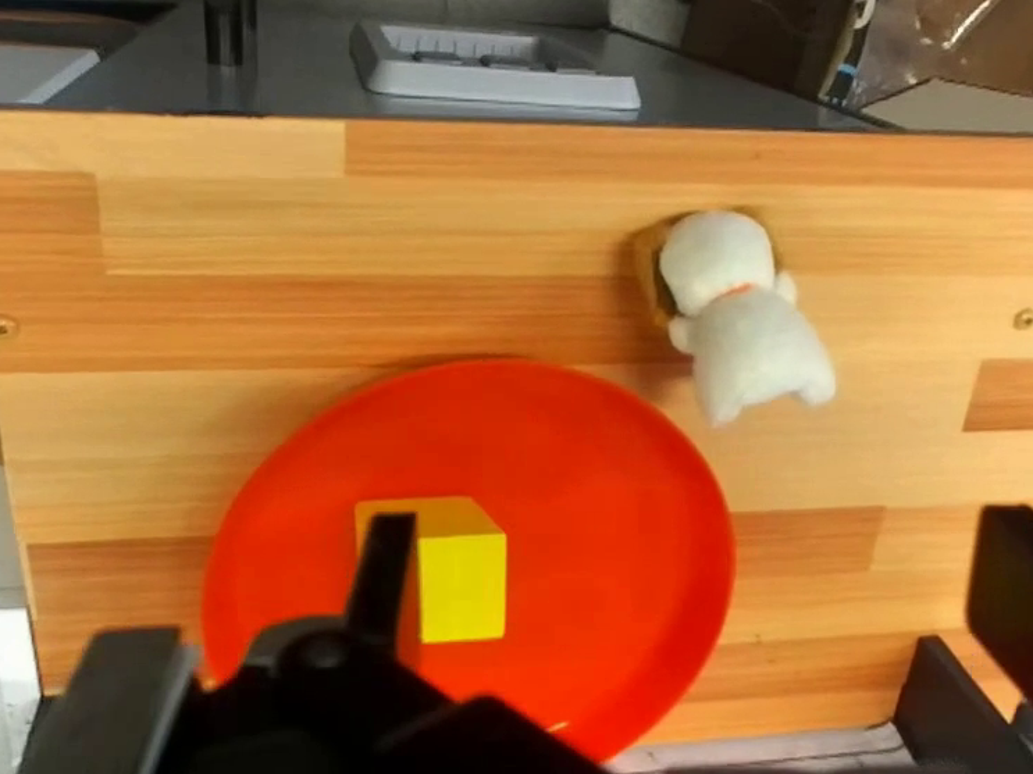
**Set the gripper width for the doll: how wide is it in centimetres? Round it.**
Just about 5 cm.

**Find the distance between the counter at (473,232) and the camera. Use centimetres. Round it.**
That's 33 cm.

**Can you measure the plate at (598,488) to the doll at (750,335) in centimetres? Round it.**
Estimated: 8 cm.

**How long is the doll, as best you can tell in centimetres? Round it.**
It comes to about 7 cm.

